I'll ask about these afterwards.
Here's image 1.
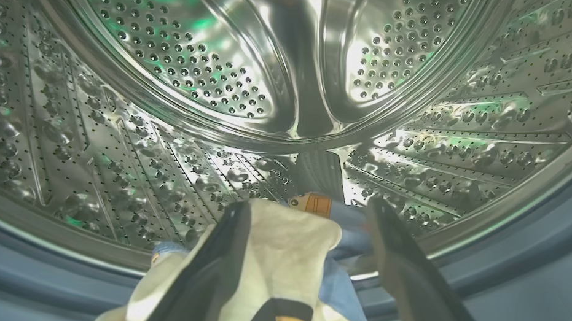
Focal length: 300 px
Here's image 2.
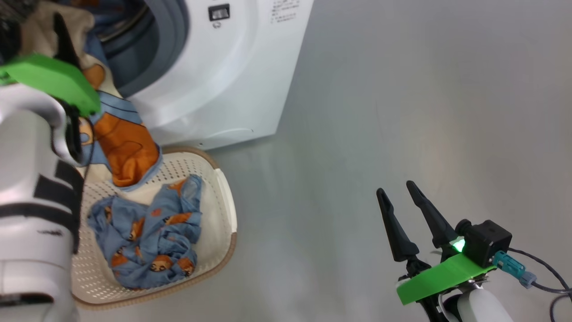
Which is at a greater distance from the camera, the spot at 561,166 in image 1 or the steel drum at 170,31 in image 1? the steel drum at 170,31 in image 1
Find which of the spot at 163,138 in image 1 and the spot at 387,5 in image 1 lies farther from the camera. the spot at 163,138 in image 1
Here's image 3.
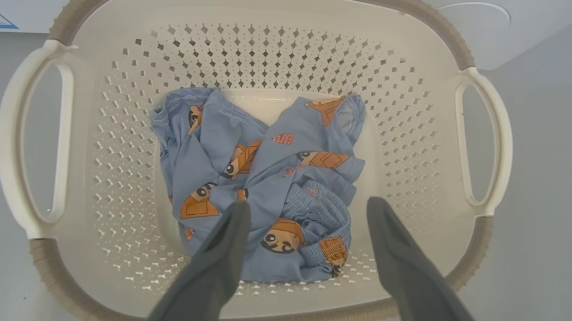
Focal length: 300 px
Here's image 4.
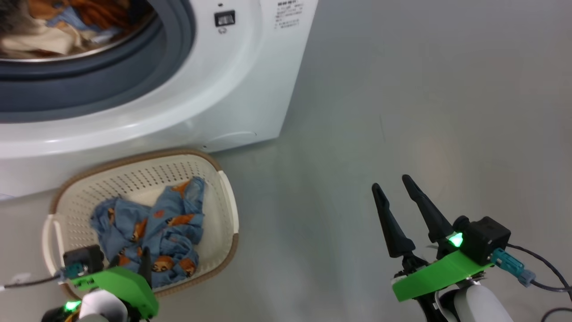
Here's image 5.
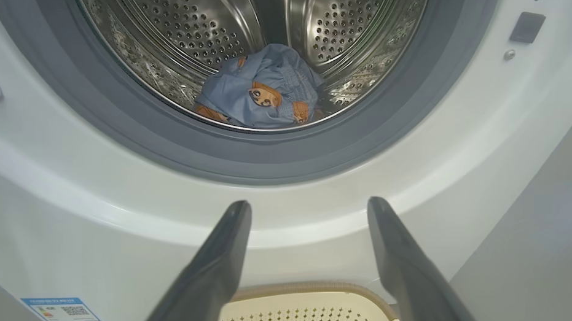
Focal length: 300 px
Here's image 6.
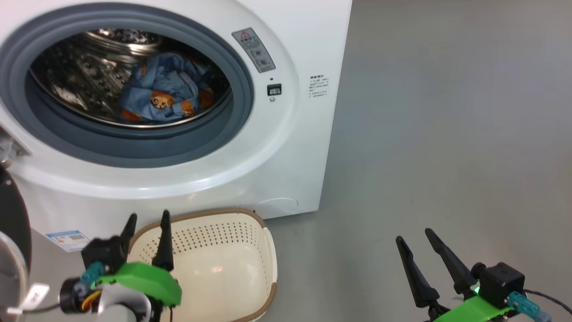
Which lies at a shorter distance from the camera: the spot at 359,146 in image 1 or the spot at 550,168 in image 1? the spot at 550,168 in image 1
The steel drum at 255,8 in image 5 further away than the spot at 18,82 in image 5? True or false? true
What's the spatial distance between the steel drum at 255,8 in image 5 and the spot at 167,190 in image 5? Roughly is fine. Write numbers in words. thirty-seven centimetres
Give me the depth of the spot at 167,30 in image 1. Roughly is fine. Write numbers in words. thirty-seven centimetres
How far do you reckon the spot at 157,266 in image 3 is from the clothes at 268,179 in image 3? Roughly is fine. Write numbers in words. eleven centimetres
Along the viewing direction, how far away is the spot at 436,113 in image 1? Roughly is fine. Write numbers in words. thirty-seven centimetres
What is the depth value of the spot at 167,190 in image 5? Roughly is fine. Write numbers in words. twenty-nine centimetres
